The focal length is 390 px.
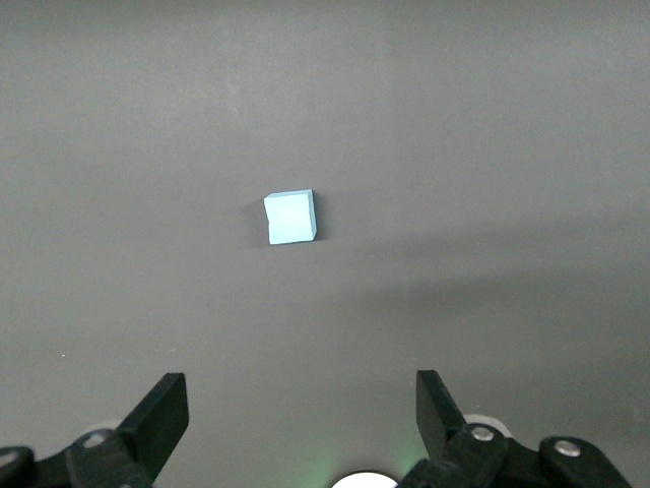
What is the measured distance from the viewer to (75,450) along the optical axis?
10.2 centimetres

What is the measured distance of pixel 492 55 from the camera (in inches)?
19.97

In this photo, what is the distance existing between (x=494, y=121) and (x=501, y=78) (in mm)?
54

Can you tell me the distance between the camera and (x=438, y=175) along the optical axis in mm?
547

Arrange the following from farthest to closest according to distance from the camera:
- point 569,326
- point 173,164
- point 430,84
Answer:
point 569,326 > point 173,164 > point 430,84

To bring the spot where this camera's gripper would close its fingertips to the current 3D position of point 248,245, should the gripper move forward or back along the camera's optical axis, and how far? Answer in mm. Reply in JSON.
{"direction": "forward", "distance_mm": 420}

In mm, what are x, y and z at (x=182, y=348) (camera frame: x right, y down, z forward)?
(-234, 160, 629)

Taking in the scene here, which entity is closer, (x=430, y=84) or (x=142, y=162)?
(x=430, y=84)

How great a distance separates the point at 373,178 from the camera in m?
0.55

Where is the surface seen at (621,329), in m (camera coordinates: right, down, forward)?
(0.445, 0.124, 0.593)

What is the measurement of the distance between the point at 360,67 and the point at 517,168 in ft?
0.84

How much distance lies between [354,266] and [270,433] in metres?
0.33

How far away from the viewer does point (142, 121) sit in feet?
1.79

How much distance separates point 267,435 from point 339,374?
17.1 cm

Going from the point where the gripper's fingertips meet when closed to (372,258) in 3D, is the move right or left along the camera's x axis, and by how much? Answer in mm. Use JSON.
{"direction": "right", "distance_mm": 75}

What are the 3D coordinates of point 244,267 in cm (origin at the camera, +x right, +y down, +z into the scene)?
(-12.6, 2.9, 59.3)

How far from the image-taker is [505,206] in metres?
0.55

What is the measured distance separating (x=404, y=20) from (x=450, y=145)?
0.17 m

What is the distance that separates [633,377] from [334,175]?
56.3cm

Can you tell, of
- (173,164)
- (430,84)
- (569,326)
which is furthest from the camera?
(569,326)

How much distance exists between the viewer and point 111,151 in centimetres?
55.7

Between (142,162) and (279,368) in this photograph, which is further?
(279,368)

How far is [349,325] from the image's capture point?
1.996 ft

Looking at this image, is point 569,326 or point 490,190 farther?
point 569,326

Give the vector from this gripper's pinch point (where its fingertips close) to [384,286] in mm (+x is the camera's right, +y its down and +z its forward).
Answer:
(94, -6, 426)

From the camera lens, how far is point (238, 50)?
51.8 centimetres

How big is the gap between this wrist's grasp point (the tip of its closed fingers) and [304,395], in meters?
0.51
